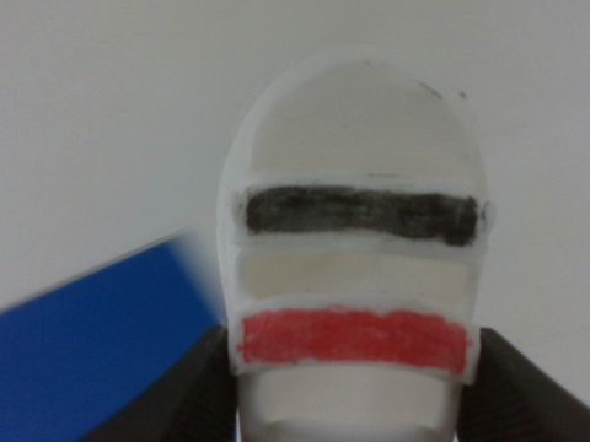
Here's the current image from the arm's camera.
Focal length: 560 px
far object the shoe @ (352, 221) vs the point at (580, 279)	The point at (580, 279)
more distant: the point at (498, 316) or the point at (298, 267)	The point at (498, 316)
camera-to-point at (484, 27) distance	19.5 centimetres
